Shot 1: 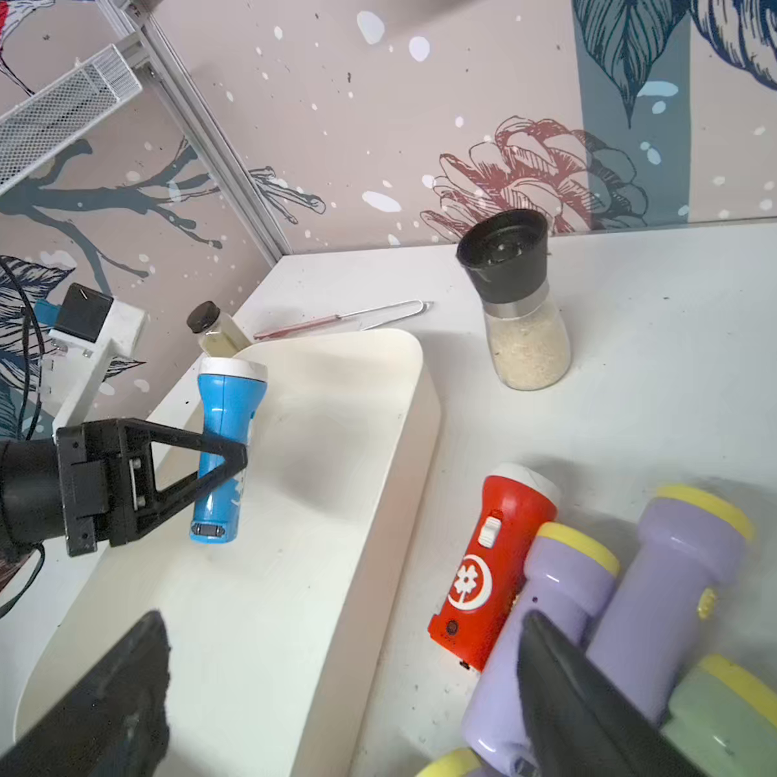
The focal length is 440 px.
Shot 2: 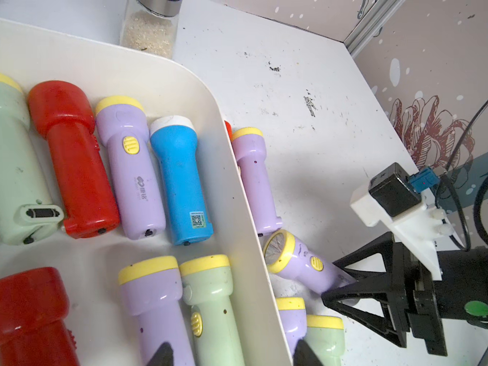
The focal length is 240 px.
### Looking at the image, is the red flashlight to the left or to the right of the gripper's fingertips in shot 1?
right

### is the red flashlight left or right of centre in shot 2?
left

